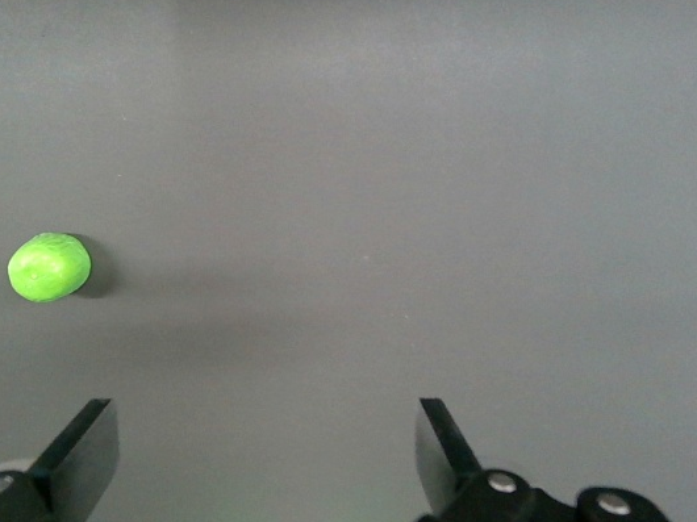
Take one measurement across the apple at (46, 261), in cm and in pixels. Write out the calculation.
Physical size: about 7.2 cm
Edge pixels: (34, 237), (64, 297)
Size in the image = sqrt((64 - 34)^2 + (297 - 237)^2) = 67 px
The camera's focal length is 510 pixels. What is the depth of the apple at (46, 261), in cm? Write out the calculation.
Depth = focal length * physical size / size in the image = 510 * 7.2 / 67 = 54.8 cm
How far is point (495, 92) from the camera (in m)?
0.54
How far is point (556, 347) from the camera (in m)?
0.60
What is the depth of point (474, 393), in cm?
61.6
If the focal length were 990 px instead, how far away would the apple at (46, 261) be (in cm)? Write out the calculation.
Depth = focal length * physical size / size in the image = 990 * 7.2 / 67 = 106.4 cm
